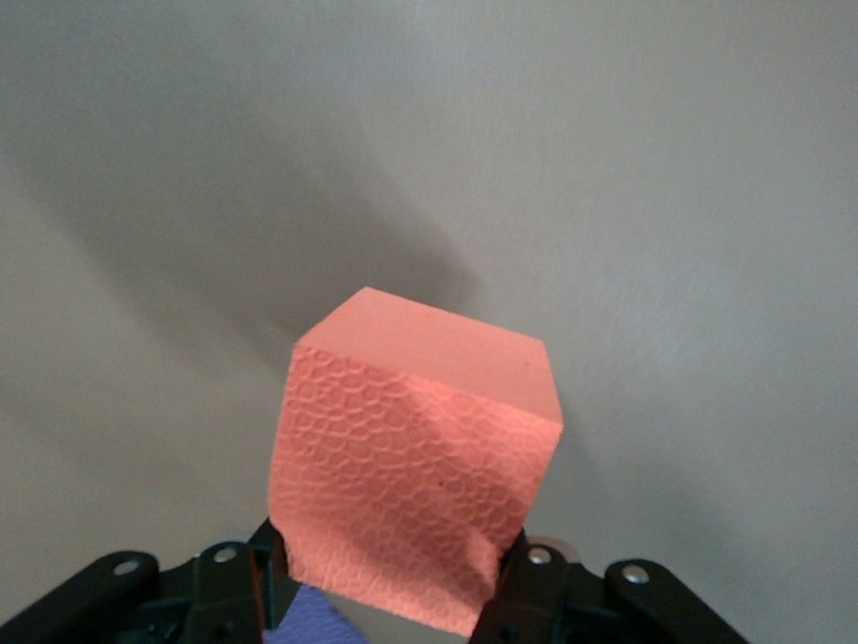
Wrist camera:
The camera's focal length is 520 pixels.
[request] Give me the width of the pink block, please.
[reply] The pink block: about 56 mm.
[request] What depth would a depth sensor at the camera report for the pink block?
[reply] 107 mm.
